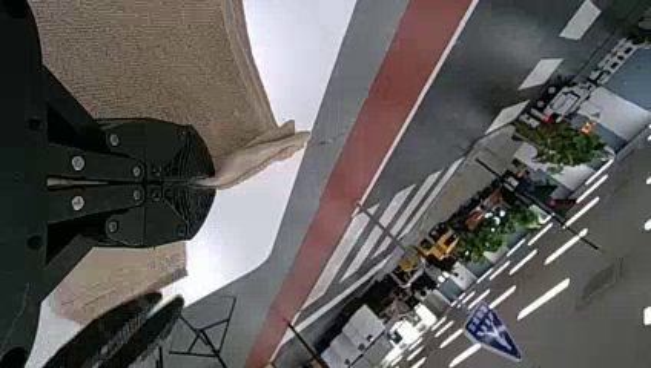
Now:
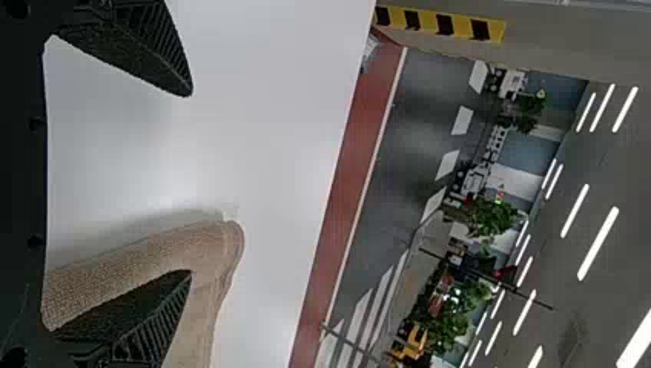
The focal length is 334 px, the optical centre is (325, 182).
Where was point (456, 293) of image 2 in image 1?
[500, 214]
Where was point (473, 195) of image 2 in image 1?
[558, 117]
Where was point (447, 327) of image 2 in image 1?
[480, 241]
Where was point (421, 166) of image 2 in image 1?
[506, 67]
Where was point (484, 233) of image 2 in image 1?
[553, 161]
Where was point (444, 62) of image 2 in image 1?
out of view
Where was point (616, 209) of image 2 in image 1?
out of view
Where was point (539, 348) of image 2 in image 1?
[566, 280]
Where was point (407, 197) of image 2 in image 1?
[476, 100]
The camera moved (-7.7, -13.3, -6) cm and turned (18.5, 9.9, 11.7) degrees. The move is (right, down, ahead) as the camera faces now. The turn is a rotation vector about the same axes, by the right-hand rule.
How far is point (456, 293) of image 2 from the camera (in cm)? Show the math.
Same point in image 1: (500, 214)
Lens distortion: small
With the camera's turn undone = (500, 214) rotated by (-18.5, -9.9, -11.7) degrees = (455, 291)
Parallax in y = 291 - 293 = -2 px, too small to triangulate
Estimated depth ≈ 1105.4 cm
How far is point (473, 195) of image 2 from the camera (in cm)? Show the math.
Same point in image 1: (558, 117)
Lens distortion: small
With the camera's turn undone = (558, 117) rotated by (-18.5, -9.9, -11.7) degrees = (471, 191)
Parallax in y = 191 - 195 = -4 px, too small to triangulate
Estimated depth ≈ 918.1 cm
